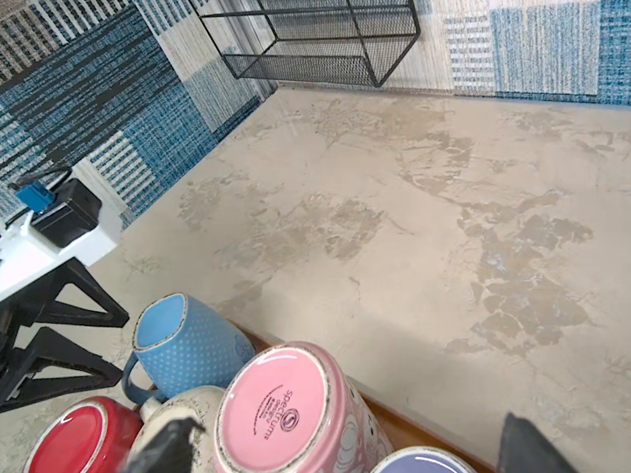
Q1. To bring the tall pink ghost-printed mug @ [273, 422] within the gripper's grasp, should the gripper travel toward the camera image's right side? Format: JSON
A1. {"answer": "no"}

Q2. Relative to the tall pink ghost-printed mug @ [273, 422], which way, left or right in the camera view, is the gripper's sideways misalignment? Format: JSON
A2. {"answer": "right"}

